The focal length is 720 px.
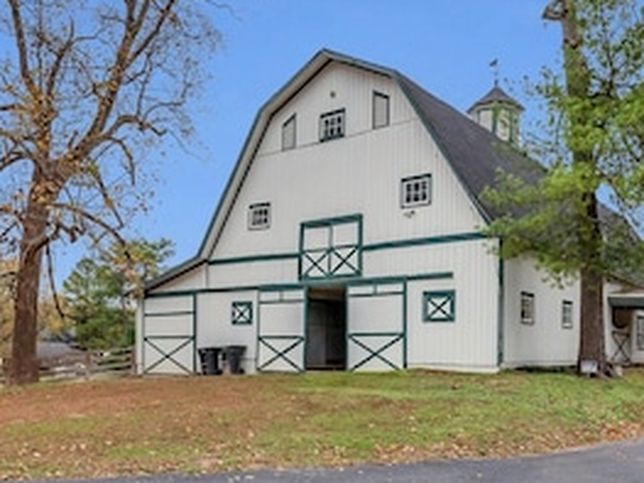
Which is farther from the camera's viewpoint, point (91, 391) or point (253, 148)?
point (253, 148)

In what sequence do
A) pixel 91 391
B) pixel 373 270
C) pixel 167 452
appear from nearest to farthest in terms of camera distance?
1. pixel 167 452
2. pixel 91 391
3. pixel 373 270

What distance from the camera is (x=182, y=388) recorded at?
15507 mm

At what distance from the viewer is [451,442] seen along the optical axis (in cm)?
865

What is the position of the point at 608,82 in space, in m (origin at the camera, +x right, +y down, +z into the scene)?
(6.31, -3.38, 16.63)

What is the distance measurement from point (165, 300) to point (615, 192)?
14054mm

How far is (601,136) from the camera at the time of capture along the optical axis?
50.2 ft

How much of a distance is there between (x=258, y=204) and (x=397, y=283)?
558cm

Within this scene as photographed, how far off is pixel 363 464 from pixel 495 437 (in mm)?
2262

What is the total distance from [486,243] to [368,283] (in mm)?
3399

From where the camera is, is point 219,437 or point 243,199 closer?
point 219,437

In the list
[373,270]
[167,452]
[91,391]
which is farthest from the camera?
[373,270]

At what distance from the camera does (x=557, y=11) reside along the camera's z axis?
695 inches

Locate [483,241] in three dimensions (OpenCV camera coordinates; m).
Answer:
(3.85, 0.09, 17.36)

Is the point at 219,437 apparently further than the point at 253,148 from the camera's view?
No

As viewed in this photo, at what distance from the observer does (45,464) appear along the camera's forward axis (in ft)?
24.5

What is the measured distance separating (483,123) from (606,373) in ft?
40.5

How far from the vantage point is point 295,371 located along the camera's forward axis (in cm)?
2020

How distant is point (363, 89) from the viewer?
20.1 m

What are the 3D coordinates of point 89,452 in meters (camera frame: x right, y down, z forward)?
(-2.73, 2.49, 8.15)

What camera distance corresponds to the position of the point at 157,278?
23.1 meters

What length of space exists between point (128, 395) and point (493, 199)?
916 cm

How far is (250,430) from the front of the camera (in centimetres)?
942
